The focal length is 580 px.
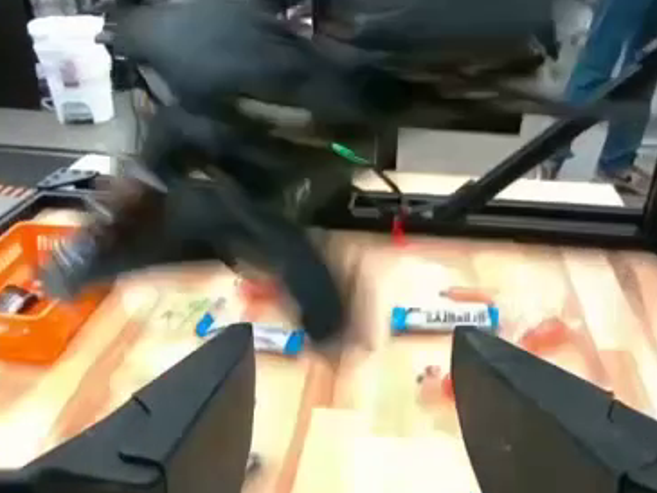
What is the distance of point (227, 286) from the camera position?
1.872ft

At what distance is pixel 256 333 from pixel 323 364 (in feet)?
0.215

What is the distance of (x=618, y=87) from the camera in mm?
558

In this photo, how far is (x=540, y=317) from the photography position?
1.712ft

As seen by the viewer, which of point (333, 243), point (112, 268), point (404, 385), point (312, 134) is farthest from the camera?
point (333, 243)

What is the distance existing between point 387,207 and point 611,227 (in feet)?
0.792

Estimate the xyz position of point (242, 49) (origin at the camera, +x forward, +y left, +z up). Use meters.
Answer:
(0.196, 0.029, 0.067)

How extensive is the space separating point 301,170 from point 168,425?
179 mm

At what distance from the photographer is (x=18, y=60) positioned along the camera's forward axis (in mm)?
3715

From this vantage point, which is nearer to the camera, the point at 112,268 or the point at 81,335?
the point at 112,268

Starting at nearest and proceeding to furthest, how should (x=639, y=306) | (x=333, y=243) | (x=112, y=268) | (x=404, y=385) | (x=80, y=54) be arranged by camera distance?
(x=112, y=268)
(x=404, y=385)
(x=639, y=306)
(x=333, y=243)
(x=80, y=54)

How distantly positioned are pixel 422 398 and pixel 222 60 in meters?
0.323

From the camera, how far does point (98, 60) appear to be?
3.491 meters

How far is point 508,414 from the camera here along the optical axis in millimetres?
84

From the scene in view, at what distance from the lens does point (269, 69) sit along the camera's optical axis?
204 mm

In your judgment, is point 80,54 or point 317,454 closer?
point 317,454

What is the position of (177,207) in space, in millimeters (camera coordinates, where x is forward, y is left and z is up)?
(234, 61, 16)

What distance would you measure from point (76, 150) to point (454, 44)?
134.55 inches

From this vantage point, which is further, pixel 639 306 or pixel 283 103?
pixel 639 306

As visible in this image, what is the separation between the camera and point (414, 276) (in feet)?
1.933

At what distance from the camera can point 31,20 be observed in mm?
3608

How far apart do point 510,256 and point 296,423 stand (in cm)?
31.7

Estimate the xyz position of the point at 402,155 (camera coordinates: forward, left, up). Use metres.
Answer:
(0.947, -0.118, 0.146)
